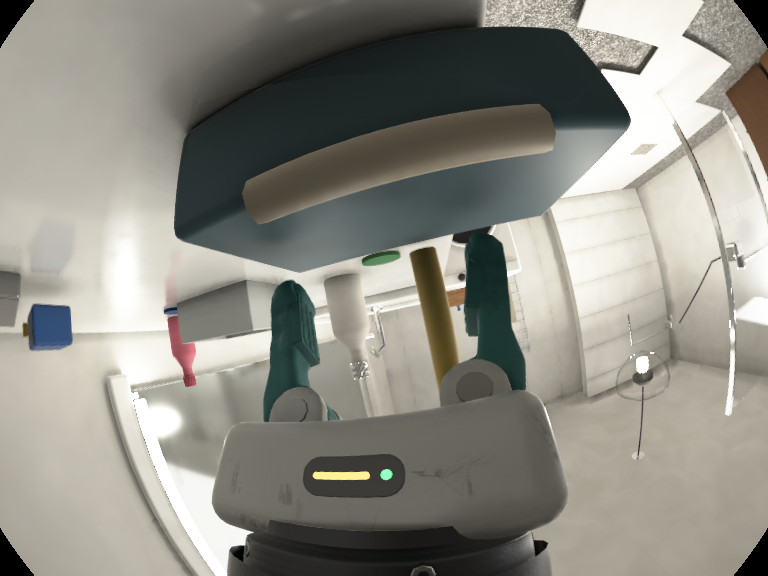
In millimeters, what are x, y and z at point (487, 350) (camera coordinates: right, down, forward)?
(29, 17, 70)

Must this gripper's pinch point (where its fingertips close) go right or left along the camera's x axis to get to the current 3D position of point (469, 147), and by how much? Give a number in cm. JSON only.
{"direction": "right", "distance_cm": 1.7}

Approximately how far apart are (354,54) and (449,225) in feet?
0.295

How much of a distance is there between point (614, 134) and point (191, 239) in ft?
0.474

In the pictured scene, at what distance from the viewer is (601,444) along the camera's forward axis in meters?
1.659

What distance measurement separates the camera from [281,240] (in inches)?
4.05

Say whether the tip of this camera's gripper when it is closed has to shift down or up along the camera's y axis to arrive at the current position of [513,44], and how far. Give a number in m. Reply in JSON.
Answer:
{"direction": "up", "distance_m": 0.072}

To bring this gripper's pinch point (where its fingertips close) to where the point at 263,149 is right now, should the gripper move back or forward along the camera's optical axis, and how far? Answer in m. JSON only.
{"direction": "back", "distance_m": 0.056}

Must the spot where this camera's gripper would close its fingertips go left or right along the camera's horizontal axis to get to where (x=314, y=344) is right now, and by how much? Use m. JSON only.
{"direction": "left", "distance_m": 0.028}

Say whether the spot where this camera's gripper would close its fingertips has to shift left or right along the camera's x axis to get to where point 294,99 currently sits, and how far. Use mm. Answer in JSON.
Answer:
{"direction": "left", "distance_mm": 27}

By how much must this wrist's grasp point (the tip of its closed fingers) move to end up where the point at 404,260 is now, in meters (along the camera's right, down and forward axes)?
(0.034, -0.040, 0.328)

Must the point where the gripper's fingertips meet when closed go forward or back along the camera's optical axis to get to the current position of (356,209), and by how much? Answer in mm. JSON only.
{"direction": "back", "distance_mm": 32}

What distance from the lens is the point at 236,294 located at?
34.1 cm

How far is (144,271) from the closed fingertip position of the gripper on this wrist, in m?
0.255

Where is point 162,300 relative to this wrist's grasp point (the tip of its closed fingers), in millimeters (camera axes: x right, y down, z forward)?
(-346, 25, 205)

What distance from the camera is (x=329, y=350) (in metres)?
2.040

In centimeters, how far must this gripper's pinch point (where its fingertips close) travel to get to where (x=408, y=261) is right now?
34.8

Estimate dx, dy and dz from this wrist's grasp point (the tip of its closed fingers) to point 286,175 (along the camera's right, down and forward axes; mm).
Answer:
(-21, -18, -71)

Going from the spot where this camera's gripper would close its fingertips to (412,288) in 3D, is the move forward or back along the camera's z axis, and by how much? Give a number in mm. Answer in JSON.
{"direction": "forward", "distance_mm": 759}

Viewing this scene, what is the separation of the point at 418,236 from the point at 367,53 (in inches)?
3.66
